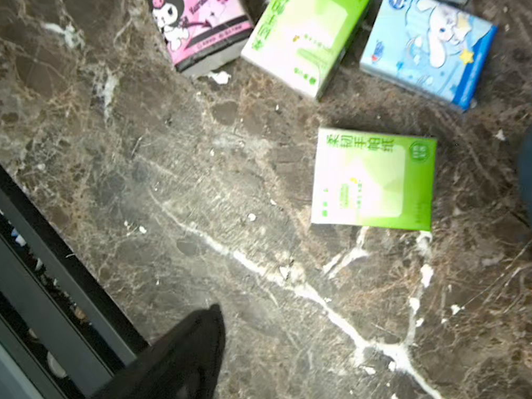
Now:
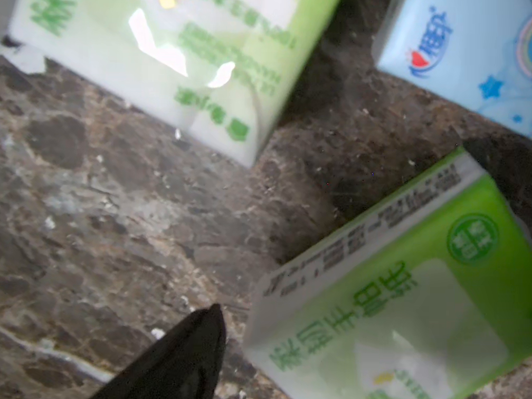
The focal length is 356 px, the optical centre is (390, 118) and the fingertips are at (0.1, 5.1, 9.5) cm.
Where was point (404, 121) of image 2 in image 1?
[374, 98]
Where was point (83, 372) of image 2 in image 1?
[207, 244]
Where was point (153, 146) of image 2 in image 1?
[266, 113]
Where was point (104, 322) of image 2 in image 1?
[224, 209]
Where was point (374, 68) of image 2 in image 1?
[360, 71]
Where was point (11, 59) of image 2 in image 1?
[214, 78]
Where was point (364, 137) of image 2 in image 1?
[357, 106]
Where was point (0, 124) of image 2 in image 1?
[202, 105]
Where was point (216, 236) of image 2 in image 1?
[288, 157]
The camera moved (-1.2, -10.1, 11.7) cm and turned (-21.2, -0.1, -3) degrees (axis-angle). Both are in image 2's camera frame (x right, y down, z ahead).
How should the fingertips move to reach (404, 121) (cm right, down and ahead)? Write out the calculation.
In image 1: (374, 98)
Lens distortion: small
Without the rotation = (374, 98) rotated by (21.2, 0.1, 3) degrees = (378, -44)
Disparity in y = -44 − 121 = -165 px
Pixels from centre = -44 − 118 = -162 px
Depth = (focal length × move down − pixels from centre × move ahead) / disparity = (356 × (-10.1) − (-162) × 11.7) / (-165) = (-3595.6 − (-1895.4)) / (-165) = -1700.2 / (-165) = 10.3 cm
Right of the camera = (x − centre x) × depth / focal length = (404 − 390) × 10.3 / 356 = 0.4 cm
Down from the camera = (y − centre y) × depth / focal length = (121 − 118) × 10.3 / 356 = 0.1 cm
From the fingertips = (right, down, depth) − fingertips = (0.4, 0.1, 10.3) − (0.1, 5.1, 9.5) = (0.3, -5.0, 0.8) cm
Would the fingertips close on that exact spot? no
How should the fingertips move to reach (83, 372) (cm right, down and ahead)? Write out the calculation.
In image 1: (207, 244)
Lens distortion: small
Without the rotation = (207, 244) rotated by (21.2, 0.1, 3) degrees = (215, 98)
Disparity in y = 98 − 372 = -274 px
Pixels from centre = 98 − 118 = -20 px
Depth = (focal length × move down − pixels from centre × move ahead) / disparity = (356 × (-10.1) − (-20) × 11.7) / (-274) = (-3595.6 − (-234)) / (-274) = -3361.6 / (-274) = 12.3 cm
Right of the camera ≈ -10.7 cm
Down from the camera ≈ 8.2 cm
From the fingertips = (right, down, depth) − fingertips = (-10.7, 8.2, 12.3) − (0.1, 5.1, 9.5) = (-10.8, 3.1, 2.8) cm
Would the fingertips close on that exact spot? no
